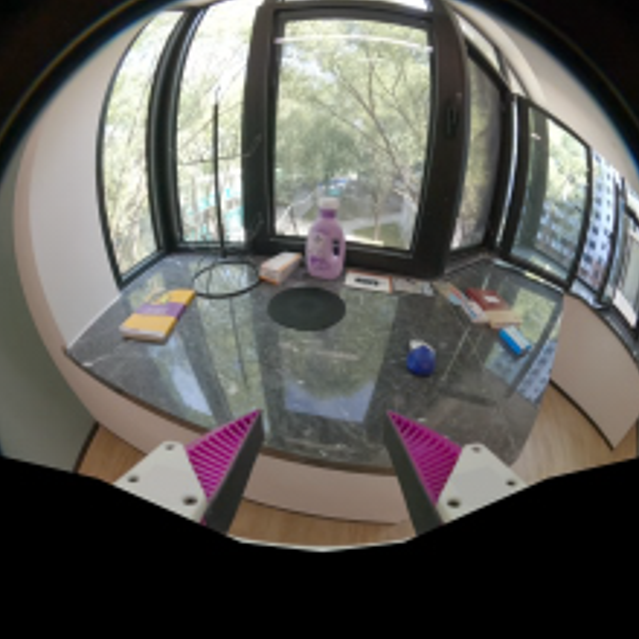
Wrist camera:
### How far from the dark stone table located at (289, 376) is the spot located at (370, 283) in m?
about 0.480 metres

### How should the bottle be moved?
Grip it firmly around the body and keep it upright so it doesn't tip or spill.

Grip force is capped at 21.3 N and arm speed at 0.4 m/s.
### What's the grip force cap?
It's 21.3 N.

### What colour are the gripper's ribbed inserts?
The ribbed inserts are magenta.

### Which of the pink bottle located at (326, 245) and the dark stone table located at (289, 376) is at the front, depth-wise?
the dark stone table

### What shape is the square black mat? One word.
Round

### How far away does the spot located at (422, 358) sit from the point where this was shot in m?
about 0.518 metres

